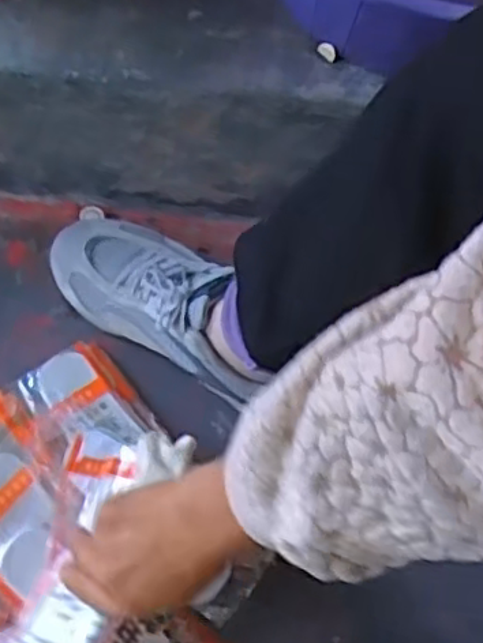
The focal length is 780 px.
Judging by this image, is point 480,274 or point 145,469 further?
point 145,469

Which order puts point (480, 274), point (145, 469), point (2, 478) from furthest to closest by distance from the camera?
point (2, 478), point (145, 469), point (480, 274)

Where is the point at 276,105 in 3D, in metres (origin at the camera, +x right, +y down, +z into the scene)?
(0.025, -0.159, 0.563)

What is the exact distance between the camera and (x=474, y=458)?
0.26 meters

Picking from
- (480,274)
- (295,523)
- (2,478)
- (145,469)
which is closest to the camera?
(480,274)

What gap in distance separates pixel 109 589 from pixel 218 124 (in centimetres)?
33.1

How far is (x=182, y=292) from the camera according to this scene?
0.57 meters

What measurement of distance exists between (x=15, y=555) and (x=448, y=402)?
0.40 metres

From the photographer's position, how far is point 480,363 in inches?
10.51

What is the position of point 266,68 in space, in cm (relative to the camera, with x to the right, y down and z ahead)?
(1.8, -18.5, 55.7)

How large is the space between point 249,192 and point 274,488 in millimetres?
356

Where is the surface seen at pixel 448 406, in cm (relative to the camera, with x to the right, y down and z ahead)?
(6.6, 2.7, 26.4)

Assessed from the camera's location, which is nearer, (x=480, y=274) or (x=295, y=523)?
(x=480, y=274)

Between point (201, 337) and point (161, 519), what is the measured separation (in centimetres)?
15.3

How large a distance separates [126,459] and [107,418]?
4.6 cm

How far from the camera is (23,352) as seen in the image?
644 millimetres

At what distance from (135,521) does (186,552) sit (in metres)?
0.04

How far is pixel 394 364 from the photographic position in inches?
10.67

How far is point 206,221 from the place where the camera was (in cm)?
70.1

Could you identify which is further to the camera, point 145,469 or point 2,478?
point 2,478

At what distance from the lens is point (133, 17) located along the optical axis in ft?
1.82

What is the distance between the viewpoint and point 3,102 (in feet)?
1.84

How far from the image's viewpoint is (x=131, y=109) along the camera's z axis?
561mm
